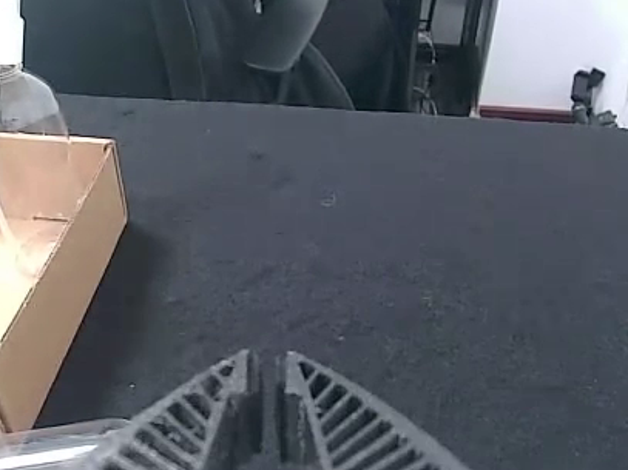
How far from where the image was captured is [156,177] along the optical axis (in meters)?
0.392

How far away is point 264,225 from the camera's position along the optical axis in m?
0.359

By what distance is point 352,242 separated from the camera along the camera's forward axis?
348 millimetres

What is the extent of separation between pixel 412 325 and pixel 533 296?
0.059 metres

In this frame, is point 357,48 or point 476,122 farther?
point 357,48

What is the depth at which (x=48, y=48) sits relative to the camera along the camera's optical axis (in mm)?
686

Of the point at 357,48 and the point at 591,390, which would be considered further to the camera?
the point at 357,48

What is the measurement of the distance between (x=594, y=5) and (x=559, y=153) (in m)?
1.268

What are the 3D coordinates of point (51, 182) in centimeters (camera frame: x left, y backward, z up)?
(12.6, -33.8, 2.5)

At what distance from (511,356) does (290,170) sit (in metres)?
0.168

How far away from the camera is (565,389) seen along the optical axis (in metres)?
0.280

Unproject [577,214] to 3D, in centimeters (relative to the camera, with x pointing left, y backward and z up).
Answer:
(-13.6, -36.4, 1.0)

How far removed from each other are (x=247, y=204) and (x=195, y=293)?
0.071 meters

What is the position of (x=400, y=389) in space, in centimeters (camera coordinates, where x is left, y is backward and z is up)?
(-3.5, -28.0, -6.2)

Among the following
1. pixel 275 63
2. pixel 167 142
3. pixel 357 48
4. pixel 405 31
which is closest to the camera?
pixel 167 142

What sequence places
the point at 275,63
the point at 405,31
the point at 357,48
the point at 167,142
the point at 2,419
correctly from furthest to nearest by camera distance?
the point at 405,31
the point at 357,48
the point at 275,63
the point at 167,142
the point at 2,419

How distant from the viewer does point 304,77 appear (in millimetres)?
984

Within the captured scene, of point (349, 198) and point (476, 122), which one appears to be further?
point (476, 122)

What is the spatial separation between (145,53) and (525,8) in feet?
3.667

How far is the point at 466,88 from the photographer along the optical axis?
178.1 cm

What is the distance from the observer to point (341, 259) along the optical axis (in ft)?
1.109

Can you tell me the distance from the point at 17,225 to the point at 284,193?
0.137 meters

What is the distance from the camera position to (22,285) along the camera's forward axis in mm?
322
